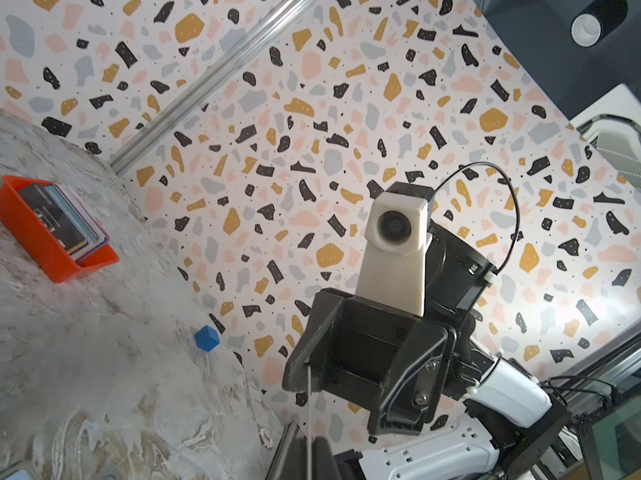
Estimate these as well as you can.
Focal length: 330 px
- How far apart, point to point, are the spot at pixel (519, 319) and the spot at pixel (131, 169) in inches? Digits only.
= 39.2
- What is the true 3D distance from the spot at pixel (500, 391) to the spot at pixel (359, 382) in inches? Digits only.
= 10.4
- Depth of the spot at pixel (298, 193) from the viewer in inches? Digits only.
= 32.4
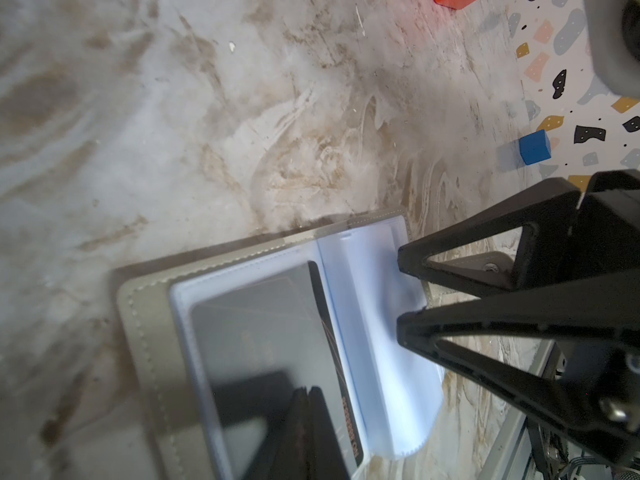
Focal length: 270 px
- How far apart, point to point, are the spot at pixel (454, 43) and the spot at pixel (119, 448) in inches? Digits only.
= 15.4
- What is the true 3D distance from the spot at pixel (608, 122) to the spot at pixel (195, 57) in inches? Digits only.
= 27.2
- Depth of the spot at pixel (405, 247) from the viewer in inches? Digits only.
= 5.9
